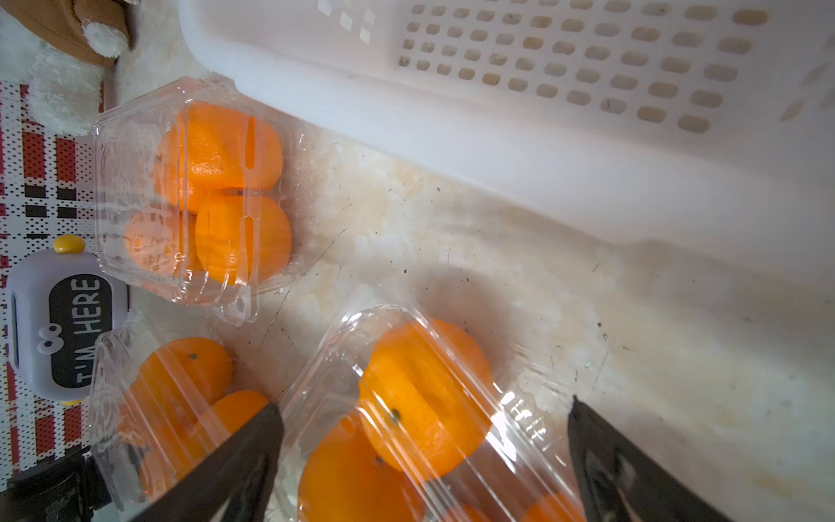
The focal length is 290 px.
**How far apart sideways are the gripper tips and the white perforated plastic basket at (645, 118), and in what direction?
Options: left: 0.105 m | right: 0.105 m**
right: 0.105 m

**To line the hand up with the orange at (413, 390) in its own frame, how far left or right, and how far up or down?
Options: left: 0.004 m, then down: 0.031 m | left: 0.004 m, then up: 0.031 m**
left: 0.004 m, then down: 0.031 m

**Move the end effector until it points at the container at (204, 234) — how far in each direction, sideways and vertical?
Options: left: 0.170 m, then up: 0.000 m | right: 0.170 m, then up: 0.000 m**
left: 0.170 m, then up: 0.000 m

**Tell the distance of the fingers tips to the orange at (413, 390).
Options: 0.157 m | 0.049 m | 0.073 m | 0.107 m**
0.049 m

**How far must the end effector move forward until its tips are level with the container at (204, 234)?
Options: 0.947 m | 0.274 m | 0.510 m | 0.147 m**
0.147 m

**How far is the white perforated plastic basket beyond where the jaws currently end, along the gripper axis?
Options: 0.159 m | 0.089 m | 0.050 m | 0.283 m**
0.089 m

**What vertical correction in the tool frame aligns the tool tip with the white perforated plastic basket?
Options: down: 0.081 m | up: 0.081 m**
up: 0.081 m

